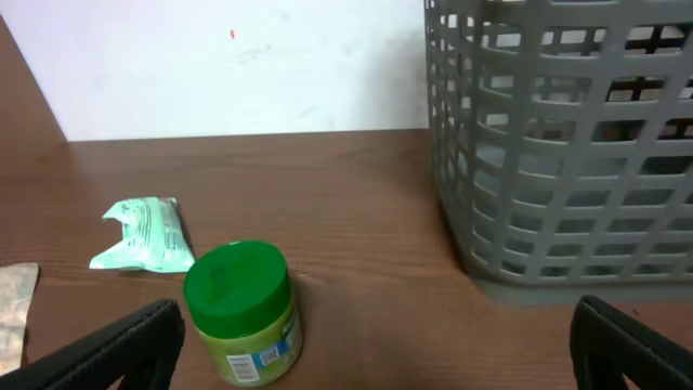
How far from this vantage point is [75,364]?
0.061 m

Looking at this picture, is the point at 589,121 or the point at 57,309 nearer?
the point at 589,121

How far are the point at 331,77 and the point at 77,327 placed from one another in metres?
0.468

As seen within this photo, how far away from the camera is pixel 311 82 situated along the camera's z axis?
58.9cm

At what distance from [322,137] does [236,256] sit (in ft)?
1.317

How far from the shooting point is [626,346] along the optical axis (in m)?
0.068

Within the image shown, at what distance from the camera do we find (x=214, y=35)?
0.550m

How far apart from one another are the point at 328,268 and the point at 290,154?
269mm

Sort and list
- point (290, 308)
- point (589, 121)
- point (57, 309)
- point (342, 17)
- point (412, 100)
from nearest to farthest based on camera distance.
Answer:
1. point (589, 121)
2. point (290, 308)
3. point (57, 309)
4. point (342, 17)
5. point (412, 100)

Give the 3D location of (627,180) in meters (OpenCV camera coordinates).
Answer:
(0.162, -0.009, 0.202)

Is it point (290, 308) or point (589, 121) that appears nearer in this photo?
point (589, 121)

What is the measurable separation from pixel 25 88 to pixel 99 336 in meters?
0.731

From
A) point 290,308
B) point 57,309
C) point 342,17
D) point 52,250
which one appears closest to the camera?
point 290,308

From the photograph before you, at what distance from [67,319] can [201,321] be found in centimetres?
19.4

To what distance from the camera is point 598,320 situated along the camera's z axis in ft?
0.252

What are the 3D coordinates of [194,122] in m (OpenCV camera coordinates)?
(-0.279, -0.132, 0.633)

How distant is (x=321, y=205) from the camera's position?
442 millimetres

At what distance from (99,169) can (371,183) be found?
1.432 ft

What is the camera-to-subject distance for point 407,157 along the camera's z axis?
53.7 centimetres

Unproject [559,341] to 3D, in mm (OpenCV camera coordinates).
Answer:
(162, 112, 268)

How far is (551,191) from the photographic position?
0.219 metres

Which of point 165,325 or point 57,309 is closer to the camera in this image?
point 165,325

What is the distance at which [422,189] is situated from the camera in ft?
1.513
